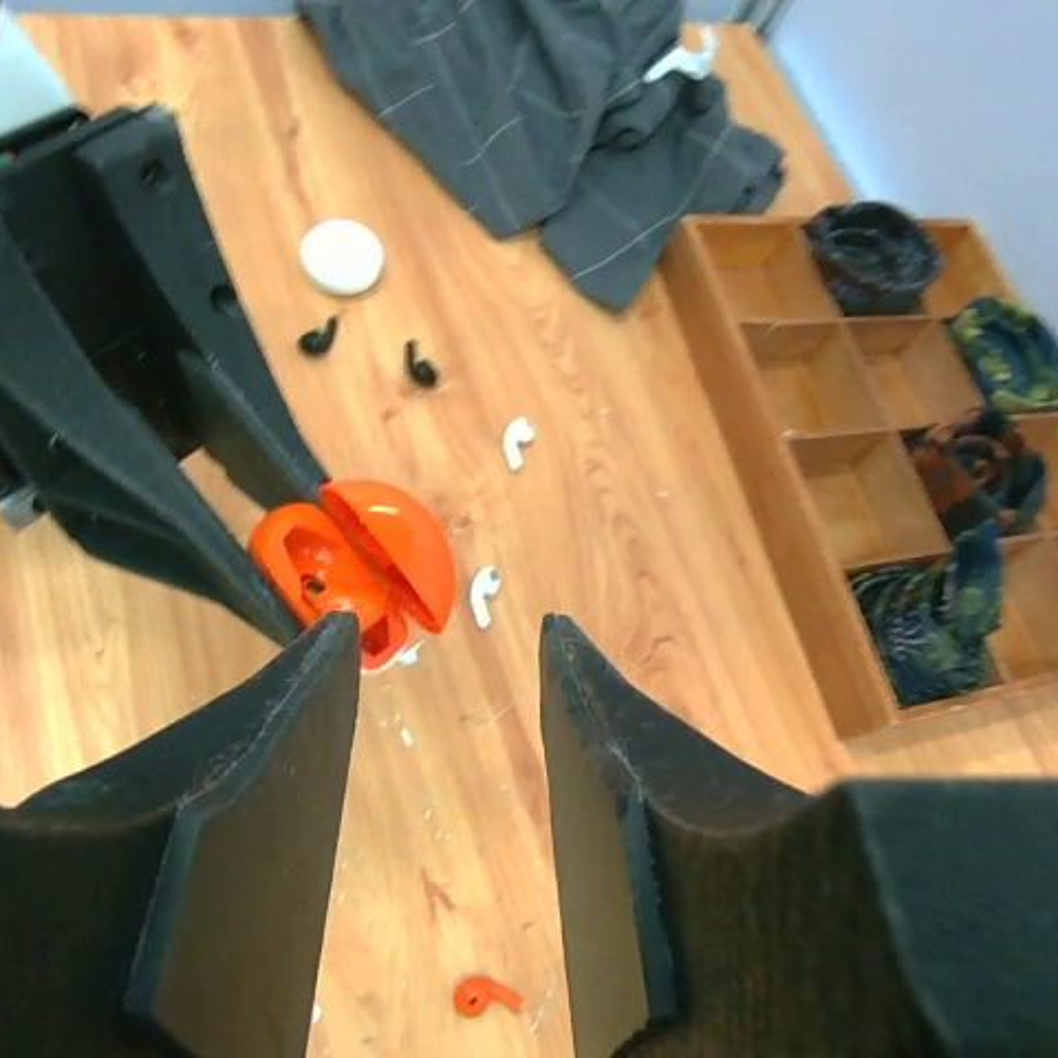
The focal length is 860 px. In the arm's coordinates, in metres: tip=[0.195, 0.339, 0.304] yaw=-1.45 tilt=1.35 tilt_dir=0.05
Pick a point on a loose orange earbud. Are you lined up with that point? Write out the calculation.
Loose orange earbud: at (486, 995)
Where the gripper would land, going straight down: (294, 840)
Offset right in the picture ≈ 0.091 m
Offset up in the picture ≈ -0.063 m
Picture right, in the arm's axes = (cos(yaw), sin(yaw)) = (cos(-1.45), sin(-1.45)) = (0.121, -0.993)
Picture up, in the arm's axes = (-sin(yaw), cos(yaw)) = (0.993, 0.121)
Move = offset right × picture right + offset up × picture up = 0.091 × (0.121, -0.993) + (-0.063) × (0.993, 0.121) = (-0.052, -0.098) m
New position = tip + move = (0.195, 0.339) + (-0.052, -0.098) = (0.143, 0.241) m
Length of the move = √((-0.052)² + (-0.098)²) = 0.111 m
Lined up (within 0.02 m)? 0.111 ≥ 0.02, so no
